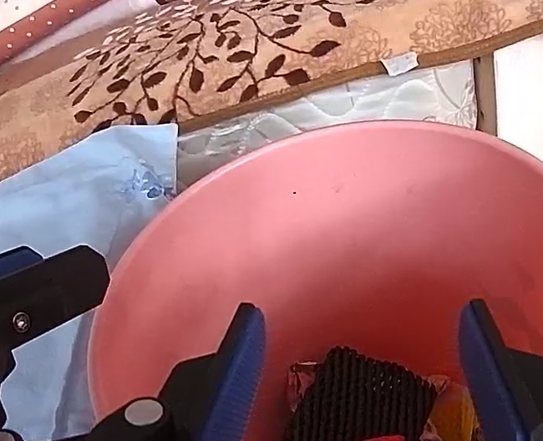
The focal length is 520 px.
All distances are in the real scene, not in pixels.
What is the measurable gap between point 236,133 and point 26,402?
34.4 cm

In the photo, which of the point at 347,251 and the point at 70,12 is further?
the point at 70,12

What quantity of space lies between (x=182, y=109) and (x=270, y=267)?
228mm

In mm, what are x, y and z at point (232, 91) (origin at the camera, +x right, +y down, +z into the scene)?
(-39, -120, 476)

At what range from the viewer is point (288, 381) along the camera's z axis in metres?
0.356

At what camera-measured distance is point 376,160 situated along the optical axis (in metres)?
0.287

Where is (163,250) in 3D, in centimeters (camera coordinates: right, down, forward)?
(-5.8, 1.6, 26.9)

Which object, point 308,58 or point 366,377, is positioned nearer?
point 366,377

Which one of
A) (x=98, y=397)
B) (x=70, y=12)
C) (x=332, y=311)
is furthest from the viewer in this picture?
(x=70, y=12)

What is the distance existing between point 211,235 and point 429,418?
18.8 cm

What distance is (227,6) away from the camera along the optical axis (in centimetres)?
57.7

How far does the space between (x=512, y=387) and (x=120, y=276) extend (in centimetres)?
20.0

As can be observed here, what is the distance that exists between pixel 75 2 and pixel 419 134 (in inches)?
22.83

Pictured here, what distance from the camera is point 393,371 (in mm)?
340

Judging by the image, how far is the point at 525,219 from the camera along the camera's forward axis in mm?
229

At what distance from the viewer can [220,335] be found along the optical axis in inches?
11.98

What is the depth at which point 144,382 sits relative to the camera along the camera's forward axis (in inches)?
9.02

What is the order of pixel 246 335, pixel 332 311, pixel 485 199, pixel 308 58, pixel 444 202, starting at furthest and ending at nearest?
1. pixel 308 58
2. pixel 332 311
3. pixel 444 202
4. pixel 485 199
5. pixel 246 335

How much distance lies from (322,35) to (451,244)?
10.51 inches

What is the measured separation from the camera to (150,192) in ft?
1.182

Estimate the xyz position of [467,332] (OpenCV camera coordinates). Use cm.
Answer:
(4.2, 2.5, 10.5)

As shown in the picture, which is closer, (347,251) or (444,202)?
(444,202)

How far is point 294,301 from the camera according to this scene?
13.30 inches
